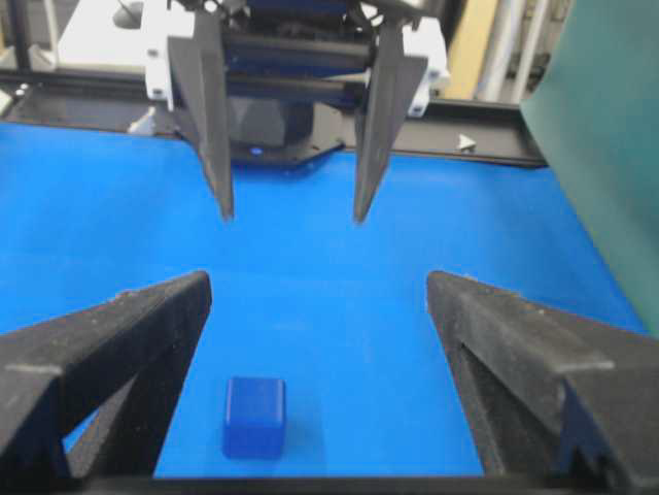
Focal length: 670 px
camera to the spot at [255, 417] distance pls
Answer: Estimated at 420 millimeters.
How far does the camera sit from the black frame rail located at [495, 144]?
Answer: Maybe 881 millimeters.
Is the block located at [253, 417] more than 700 millimeters from where the picture was taken?
Answer: no
Answer this for the image: the spot at [622, 447] closer to the camera than the spot at [337, 182]?
Answer: yes
